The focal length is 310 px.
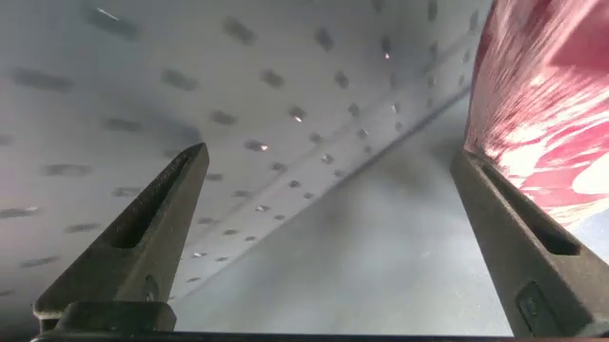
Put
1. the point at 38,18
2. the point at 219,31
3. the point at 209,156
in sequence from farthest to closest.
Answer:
the point at 209,156 → the point at 219,31 → the point at 38,18

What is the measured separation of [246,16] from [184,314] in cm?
20.7

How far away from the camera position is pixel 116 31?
8.2 cm

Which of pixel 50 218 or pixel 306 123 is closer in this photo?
pixel 50 218

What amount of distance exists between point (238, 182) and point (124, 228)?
8.0 cm

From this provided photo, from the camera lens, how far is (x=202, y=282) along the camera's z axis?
0.23 m

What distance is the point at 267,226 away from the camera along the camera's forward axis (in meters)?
0.22

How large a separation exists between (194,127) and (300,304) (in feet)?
0.46

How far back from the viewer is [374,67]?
14.9cm

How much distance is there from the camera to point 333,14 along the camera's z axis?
0.376 ft

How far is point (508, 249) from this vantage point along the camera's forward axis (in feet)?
0.30

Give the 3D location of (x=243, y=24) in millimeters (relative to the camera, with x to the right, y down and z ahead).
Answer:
(-19, -48, 99)

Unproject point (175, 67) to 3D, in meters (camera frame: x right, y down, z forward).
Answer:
(-0.041, -0.034, 0.099)

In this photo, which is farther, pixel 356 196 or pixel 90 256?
pixel 356 196

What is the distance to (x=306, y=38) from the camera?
0.381 feet

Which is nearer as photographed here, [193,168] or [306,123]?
[193,168]

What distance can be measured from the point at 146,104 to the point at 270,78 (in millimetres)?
46

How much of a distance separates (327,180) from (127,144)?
4.98 inches

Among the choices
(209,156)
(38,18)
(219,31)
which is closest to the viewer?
(38,18)

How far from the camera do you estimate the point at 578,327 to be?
67 mm

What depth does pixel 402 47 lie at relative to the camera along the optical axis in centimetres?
14.9

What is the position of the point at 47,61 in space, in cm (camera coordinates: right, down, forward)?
(-6.6, -2.9, 7.9)

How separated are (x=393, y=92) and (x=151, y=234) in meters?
0.14
